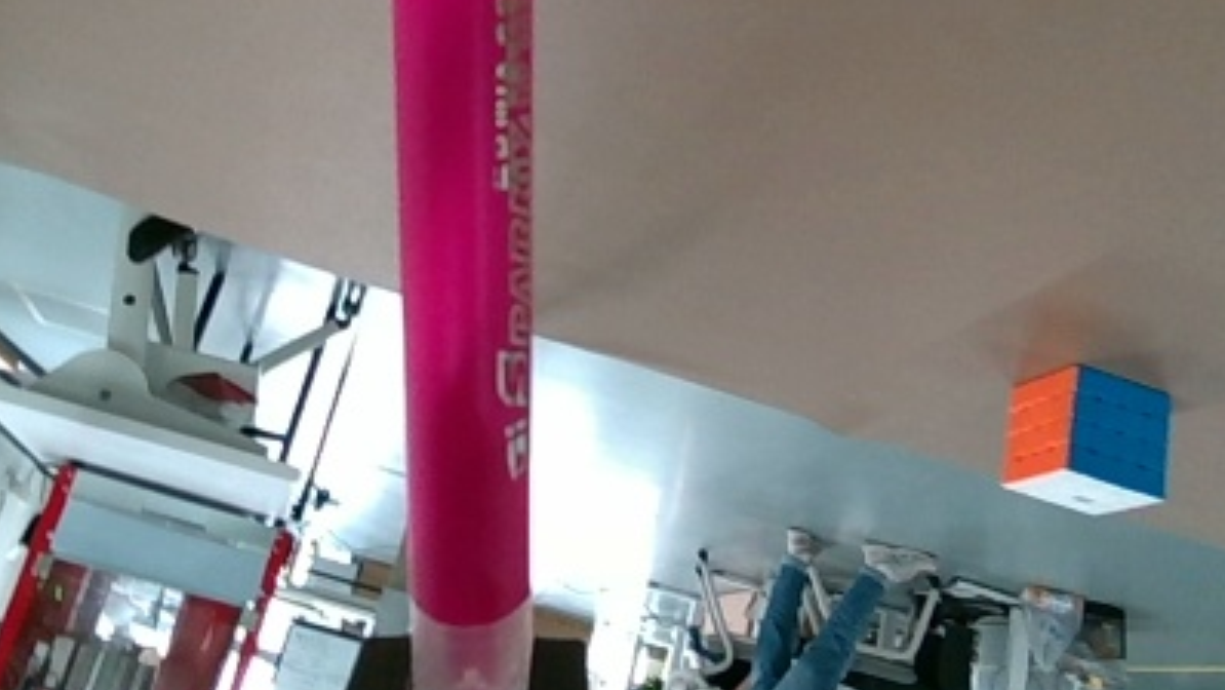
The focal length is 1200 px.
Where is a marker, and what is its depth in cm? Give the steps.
Location: (466, 214)
Opposite edges: (404, 314), (530, 314)
Size in pixels = 530 - 404 = 126 px
Physical size ≈ 1.3 cm
Depth = focal length × physical size / size in pixels = 1200 × 1.3 / 126 = 12.4 cm
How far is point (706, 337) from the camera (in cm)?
71.9
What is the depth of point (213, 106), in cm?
58.7
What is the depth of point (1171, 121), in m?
0.414
